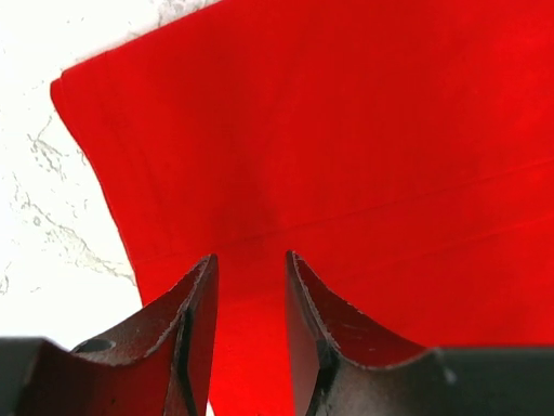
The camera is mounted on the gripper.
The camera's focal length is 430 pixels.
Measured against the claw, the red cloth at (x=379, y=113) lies right.
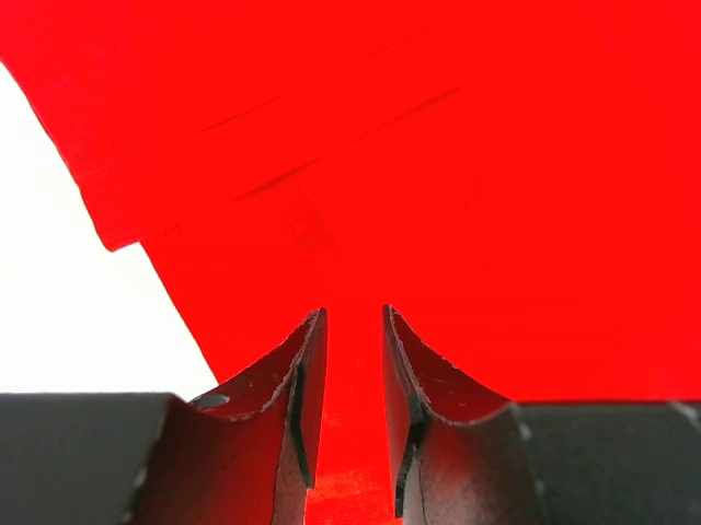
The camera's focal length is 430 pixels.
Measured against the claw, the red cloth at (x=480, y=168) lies right.
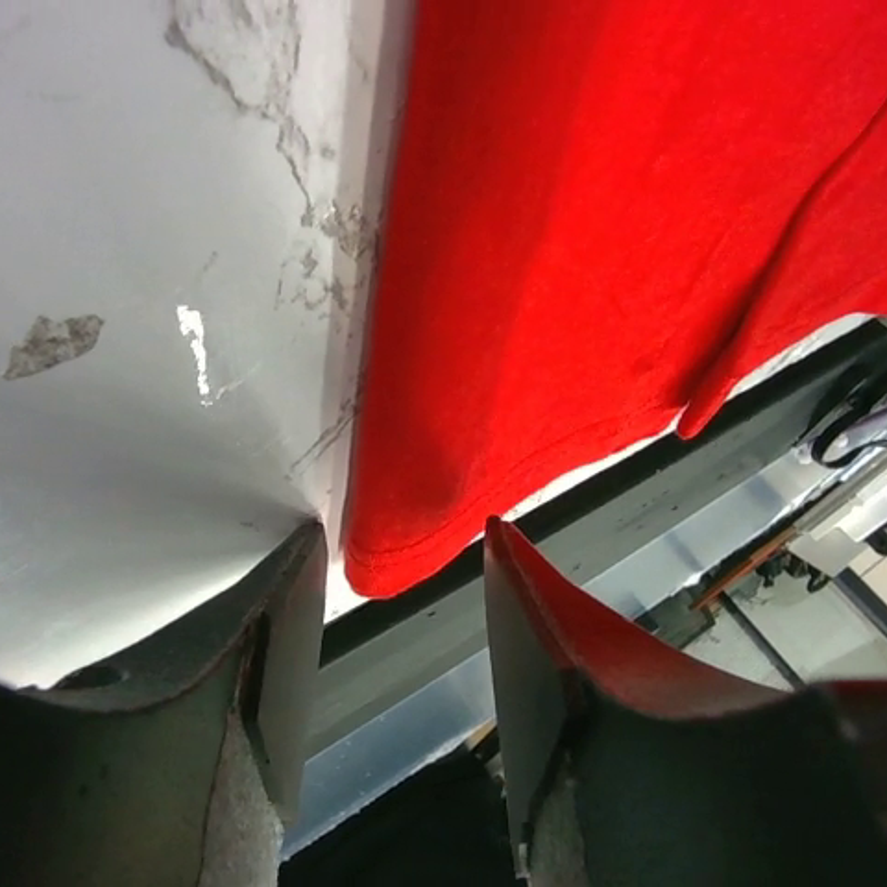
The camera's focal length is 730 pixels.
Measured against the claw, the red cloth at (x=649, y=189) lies right.
